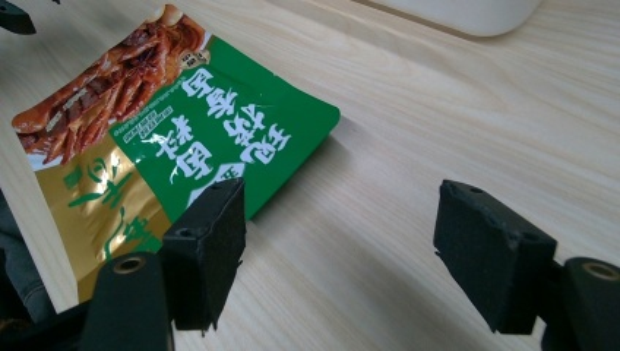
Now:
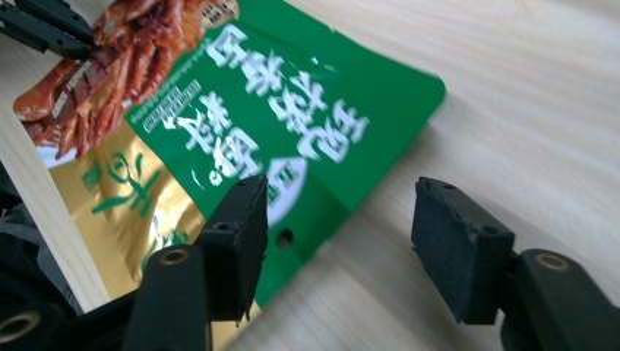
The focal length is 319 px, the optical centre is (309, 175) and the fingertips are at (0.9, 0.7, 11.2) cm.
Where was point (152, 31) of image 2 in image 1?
[141, 69]
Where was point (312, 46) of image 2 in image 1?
[260, 85]
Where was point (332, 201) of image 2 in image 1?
[258, 192]
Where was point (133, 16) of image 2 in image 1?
[127, 58]
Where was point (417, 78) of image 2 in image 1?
[332, 110]
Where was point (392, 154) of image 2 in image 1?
[302, 158]
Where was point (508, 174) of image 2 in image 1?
[386, 177]
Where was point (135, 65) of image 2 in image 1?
[123, 93]
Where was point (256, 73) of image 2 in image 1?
[217, 103]
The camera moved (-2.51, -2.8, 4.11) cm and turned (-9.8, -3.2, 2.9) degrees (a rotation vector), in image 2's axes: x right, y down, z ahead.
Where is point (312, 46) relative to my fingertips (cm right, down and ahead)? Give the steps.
Match in image 1: (260, 85)
Lens distortion: small
With the camera's turn undone = (260, 85) rotated by (9.8, 3.2, -2.9) degrees = (269, 26)
Shift in x = 269 − 312 = -43 px
Pixels from centre = 269 − 309 = -40 px
Depth = (focal length × move right − pixels from centre × move ahead) ÷ shift = (319 × (-2.51) − (-40) × 4.11) ÷ (-43) = (-800.69 − (-164.4)) ÷ (-43) = -636.29 ÷ (-43) = 14.8 cm
Right of the camera = (x − centre x) × depth ÷ focal length = (312 − 309) × 14.8 ÷ 319 = 0.1 cm
Down from the camera = (y − centre y) × depth ÷ focal length = (46 − 175) × 14.8 ÷ 319 = -6.0 cm
Offset = (right, down, depth) − fingertips = (0.1, -6.0, 14.8) − (0.9, 0.7, 11.2) = (-0.8, -6.7, 3.6) cm
Is that point where the fingertips would close? no
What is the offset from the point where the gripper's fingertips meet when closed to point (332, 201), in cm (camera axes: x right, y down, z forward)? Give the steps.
Match in image 1: (258, 192)
Lens distortion: small
With the camera's turn undone = (258, 192) rotated by (9.8, 3.2, -2.9) degrees = (275, 139)
Shift in y = 139 − 201 = -62 px
Pixels from centre = 139 − 175 = -36 px
Depth = (focal length × move down − pixels from centre × move ahead) ÷ shift = (319 × (-2.8) − (-36) × 4.11) ÷ (-62) = (-893.2 − (-147.96)) ÷ (-62) = -745.24 ÷ (-62) = 12.0 cm
Right of the camera = (x − centre x) × depth ÷ focal length = (332 − 309) × 12.0 ÷ 319 = 0.9 cm
Down from the camera = (y − centre y) × depth ÷ focal length = (201 − 175) × 12.0 ÷ 319 = 1.0 cm
Offset = (right, down, depth) − fingertips = (0.9, 1.0, 12.0) − (0.9, 0.7, 11.2) = (0.0, 0.3, 0.8) cm
Is that point where the fingertips would close? maybe
